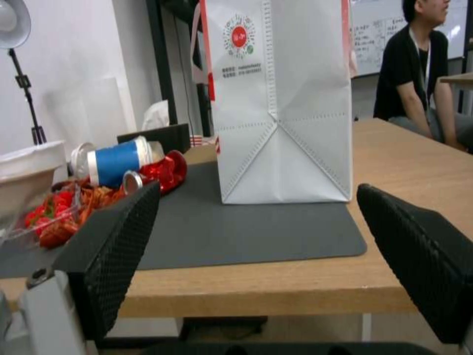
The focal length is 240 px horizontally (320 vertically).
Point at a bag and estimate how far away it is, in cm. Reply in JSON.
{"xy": [278, 78], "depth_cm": 32.0}
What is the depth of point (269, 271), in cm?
22.2
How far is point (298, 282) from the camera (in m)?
0.20
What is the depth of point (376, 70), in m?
2.34
